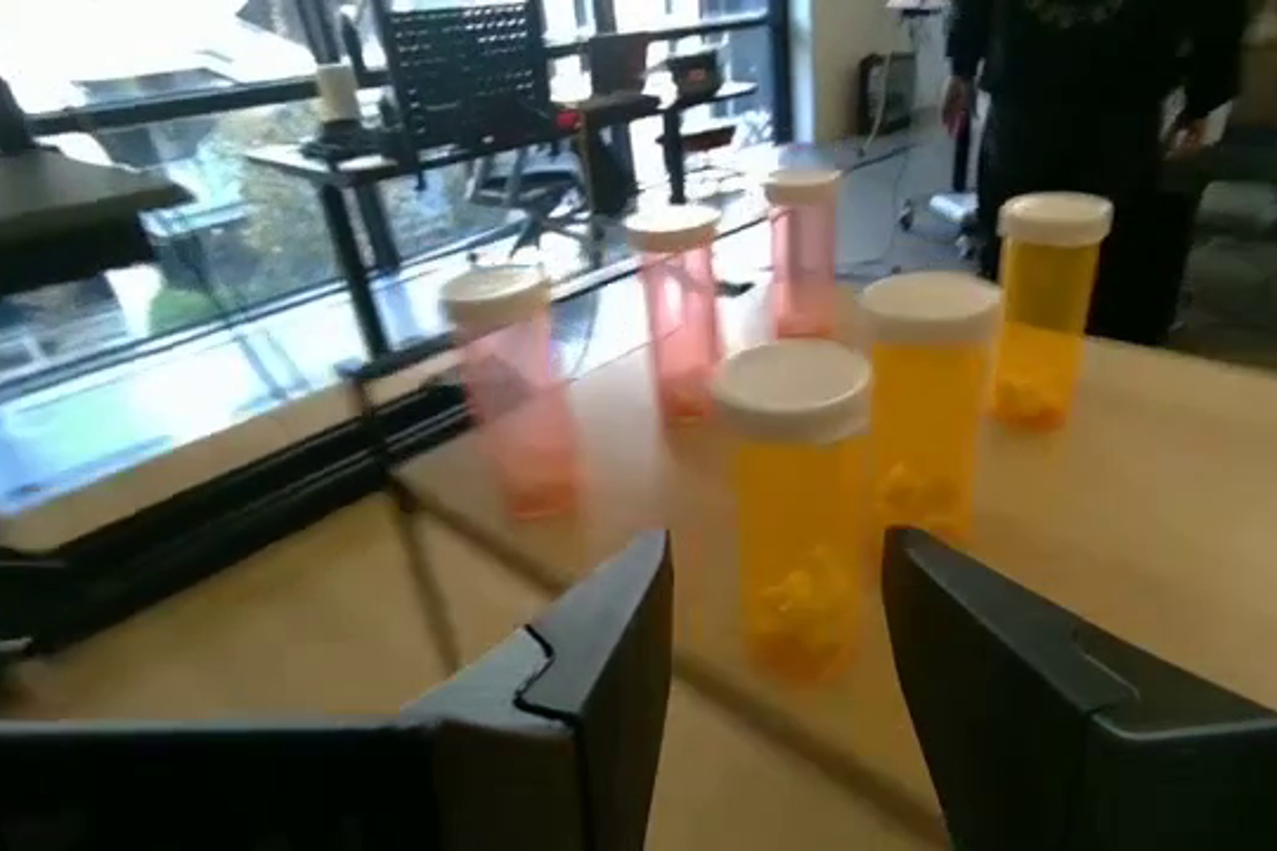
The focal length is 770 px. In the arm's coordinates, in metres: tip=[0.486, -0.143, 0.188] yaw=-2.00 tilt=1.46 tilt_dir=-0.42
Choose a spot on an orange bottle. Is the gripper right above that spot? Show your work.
Orange bottle: pixel (798, 507)
Spot straight below the gripper: (803, 775)
Gap right in the picture ≈ 0.003 m
Gap up in the picture ≈ 0.023 m
Picture right, in the arm's axes = (cos(yaw), sin(yaw)) = (cos(-2.00), sin(-2.00)) = (-0.416, -0.909)
Picture up, in the arm's axes = (-sin(yaw), cos(yaw)) = (0.909, -0.416)
Move = gap right × picture right + gap up × picture up = 0.003 × (-0.416, -0.909) + 0.023 × (0.909, -0.416) = (0.020, -0.012) m
Target = tip + move = (0.486, -0.143) + (0.020, -0.012) = (0.506, -0.155) m
Distance to move = √(0.020² + (-0.012)²) = 0.023 m
Lined up (within 0.02 m)? 0.023 ≥ 0.02, so no
